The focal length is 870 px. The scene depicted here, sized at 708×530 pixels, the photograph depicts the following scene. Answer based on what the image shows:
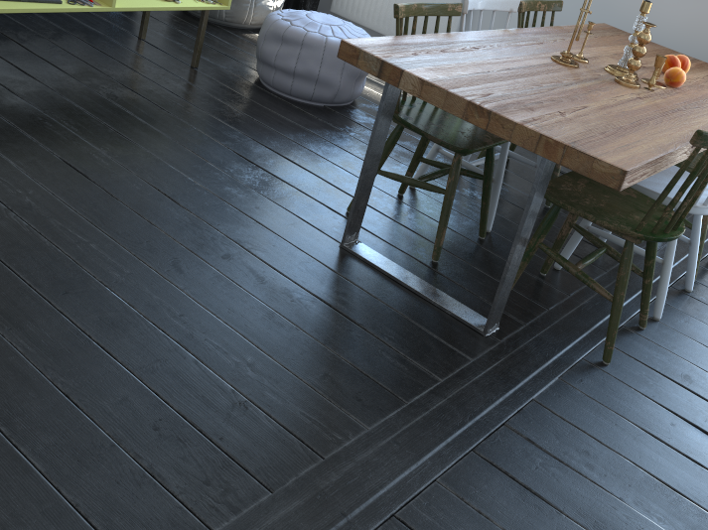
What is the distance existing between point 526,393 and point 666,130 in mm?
960

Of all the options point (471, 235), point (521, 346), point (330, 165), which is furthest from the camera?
point (330, 165)

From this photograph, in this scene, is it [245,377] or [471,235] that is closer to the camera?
[245,377]

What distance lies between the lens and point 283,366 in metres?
2.41

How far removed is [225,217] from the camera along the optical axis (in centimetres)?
306

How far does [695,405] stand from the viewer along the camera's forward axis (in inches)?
109

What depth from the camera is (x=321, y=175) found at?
358 cm

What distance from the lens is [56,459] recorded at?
1.94 m

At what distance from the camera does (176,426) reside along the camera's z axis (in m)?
2.12

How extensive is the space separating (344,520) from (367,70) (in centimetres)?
136

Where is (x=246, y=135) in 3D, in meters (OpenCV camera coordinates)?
(-0.46, -0.56, 3.76)

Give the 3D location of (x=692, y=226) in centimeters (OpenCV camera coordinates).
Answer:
(131, -15, 336)

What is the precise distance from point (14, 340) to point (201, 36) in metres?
2.44

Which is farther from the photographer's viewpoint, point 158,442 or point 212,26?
point 212,26

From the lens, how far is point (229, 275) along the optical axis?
2.74 meters

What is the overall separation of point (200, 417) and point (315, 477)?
312 millimetres

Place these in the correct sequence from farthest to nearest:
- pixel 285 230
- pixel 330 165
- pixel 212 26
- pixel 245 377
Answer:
pixel 212 26, pixel 330 165, pixel 285 230, pixel 245 377

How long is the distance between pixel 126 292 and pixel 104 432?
1.85 feet

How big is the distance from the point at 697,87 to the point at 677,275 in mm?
780

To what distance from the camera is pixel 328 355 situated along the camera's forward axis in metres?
2.50

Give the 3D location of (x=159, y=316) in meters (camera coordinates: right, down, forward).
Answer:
(-0.53, 0.13, 2.47)

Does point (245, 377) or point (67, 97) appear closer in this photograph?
point (245, 377)

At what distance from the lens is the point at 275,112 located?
4.10 m
